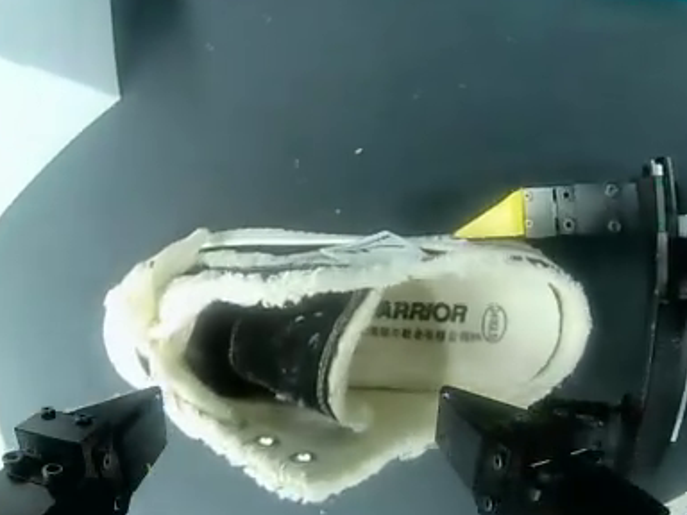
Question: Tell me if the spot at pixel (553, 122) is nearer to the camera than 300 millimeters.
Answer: yes

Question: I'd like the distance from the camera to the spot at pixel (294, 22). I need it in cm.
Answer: It's about 21.1 centimeters away.

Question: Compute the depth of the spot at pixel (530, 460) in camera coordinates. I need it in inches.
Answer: Around 2.6 inches.

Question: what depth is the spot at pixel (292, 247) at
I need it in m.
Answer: The spot at pixel (292, 247) sits about 0.196 meters away.

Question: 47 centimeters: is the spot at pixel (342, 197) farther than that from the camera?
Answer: no

